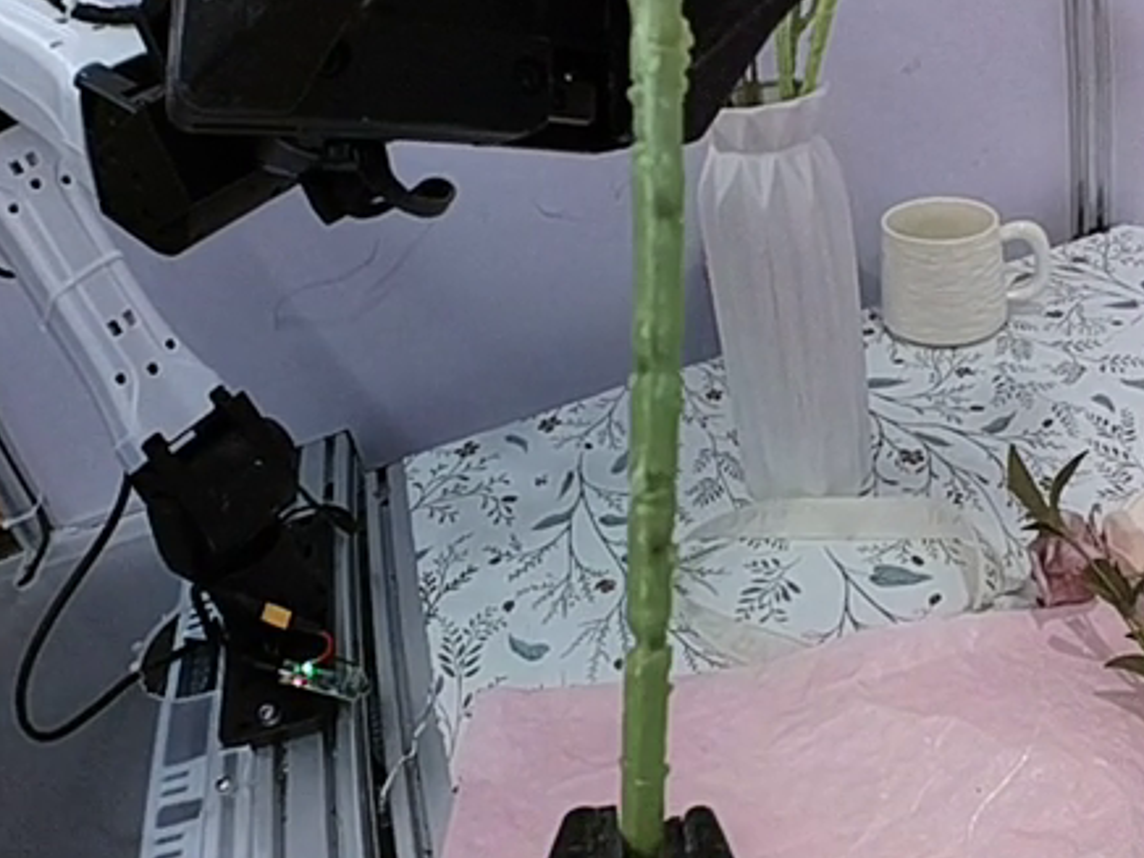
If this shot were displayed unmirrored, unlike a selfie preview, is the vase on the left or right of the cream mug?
left

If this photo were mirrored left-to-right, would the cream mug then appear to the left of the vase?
yes

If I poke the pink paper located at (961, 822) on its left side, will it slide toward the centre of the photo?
no

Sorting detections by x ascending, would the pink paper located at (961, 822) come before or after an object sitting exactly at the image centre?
after

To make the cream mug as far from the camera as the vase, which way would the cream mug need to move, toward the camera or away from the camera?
toward the camera

